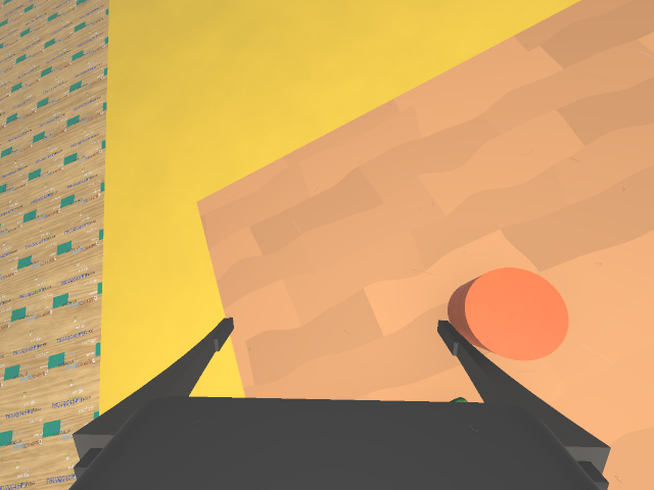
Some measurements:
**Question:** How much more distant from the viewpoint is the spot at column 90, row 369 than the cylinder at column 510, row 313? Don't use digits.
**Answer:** Ninety-one centimetres

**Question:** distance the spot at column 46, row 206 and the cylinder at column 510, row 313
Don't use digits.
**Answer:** One hundred eighty-five centimetres

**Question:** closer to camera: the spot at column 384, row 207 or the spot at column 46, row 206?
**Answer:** The spot at column 384, row 207

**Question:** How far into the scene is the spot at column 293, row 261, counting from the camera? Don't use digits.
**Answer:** Eighteen centimetres

